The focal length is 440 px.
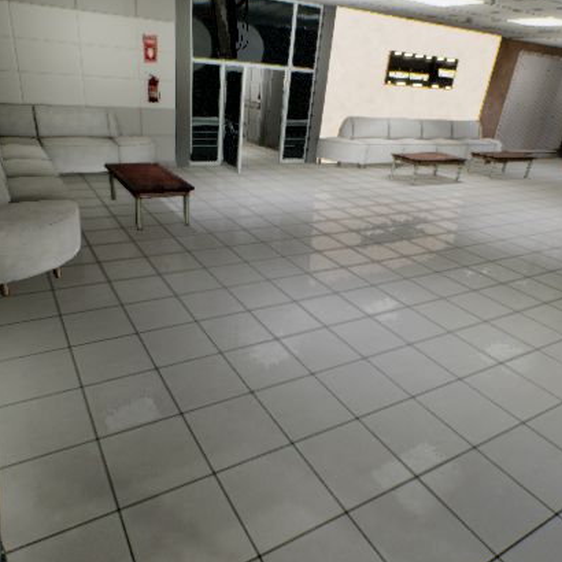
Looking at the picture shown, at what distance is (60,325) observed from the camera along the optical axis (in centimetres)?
342

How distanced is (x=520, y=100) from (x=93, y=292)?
14610 mm

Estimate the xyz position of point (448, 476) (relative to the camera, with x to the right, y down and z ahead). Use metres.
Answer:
(0.93, 1.10, 2.48)

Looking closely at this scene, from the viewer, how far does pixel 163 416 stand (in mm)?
2655

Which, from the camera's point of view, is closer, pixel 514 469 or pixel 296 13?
pixel 514 469

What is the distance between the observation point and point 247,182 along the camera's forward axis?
27.7ft

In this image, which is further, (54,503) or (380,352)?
(380,352)

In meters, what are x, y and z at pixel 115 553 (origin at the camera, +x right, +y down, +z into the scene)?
(-0.73, 1.20, 1.88)

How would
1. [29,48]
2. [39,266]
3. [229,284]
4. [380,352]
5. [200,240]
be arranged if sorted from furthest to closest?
[29,48], [200,240], [229,284], [39,266], [380,352]

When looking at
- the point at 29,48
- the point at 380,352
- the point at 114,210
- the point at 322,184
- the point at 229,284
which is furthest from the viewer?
the point at 322,184

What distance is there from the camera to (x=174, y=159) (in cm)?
915

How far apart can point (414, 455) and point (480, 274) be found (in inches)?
130

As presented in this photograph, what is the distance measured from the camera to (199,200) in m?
7.02

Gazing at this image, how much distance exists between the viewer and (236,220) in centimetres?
631

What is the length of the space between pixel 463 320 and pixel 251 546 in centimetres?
302

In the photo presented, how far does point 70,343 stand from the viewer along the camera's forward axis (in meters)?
3.22

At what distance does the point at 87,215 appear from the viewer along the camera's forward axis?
231 inches

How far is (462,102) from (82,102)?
404 inches

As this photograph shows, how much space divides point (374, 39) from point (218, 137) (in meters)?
4.47

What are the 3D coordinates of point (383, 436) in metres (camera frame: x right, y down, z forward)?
(0.62, 0.96, 2.71)

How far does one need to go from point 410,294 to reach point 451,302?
40 cm

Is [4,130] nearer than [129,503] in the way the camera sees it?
No

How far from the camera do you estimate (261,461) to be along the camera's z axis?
2427 mm
